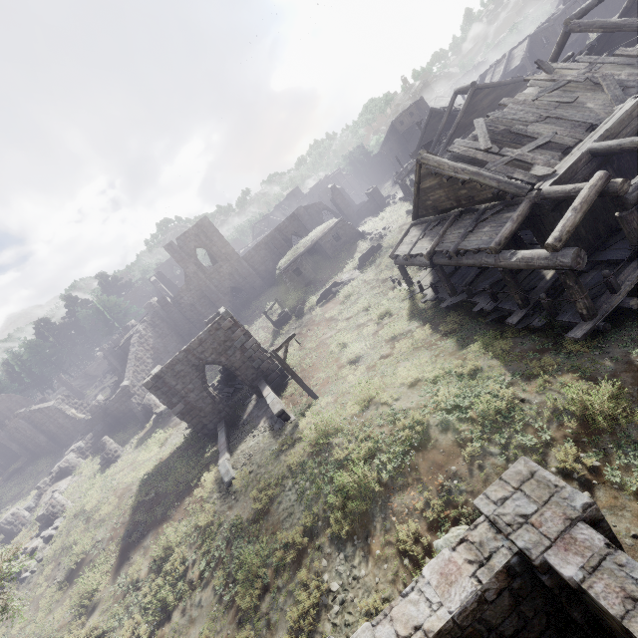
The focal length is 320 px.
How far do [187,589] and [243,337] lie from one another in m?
11.3

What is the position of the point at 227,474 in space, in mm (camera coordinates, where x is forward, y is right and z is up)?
(13234, -3784, -6431)

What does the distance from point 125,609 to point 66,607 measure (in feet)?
13.9

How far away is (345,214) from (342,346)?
27.2 metres

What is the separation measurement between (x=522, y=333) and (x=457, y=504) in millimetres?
6527

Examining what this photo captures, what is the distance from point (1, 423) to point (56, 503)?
30.4 m

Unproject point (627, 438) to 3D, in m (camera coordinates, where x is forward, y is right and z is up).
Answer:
(7.04, 6.81, -2.63)

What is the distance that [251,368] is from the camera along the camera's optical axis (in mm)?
19062

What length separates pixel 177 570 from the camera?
1136cm

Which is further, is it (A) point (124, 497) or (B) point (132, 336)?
(B) point (132, 336)

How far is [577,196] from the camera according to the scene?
9.23 metres

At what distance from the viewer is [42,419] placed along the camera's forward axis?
32.8 metres

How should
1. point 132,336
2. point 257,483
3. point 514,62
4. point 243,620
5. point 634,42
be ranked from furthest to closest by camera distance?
point 514,62 → point 132,336 → point 634,42 → point 257,483 → point 243,620

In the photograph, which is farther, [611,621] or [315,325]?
[315,325]

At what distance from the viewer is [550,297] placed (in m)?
11.5

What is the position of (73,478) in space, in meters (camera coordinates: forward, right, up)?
(25.38, -19.55, -12.73)

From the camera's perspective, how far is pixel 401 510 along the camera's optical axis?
339 inches

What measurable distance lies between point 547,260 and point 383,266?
1640cm

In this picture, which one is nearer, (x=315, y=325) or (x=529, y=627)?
(x=529, y=627)

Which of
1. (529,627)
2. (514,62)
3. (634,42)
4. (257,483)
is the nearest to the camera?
(529,627)

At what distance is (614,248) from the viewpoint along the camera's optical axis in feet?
35.8

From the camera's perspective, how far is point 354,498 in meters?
9.60

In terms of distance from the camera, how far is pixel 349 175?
69.8 m
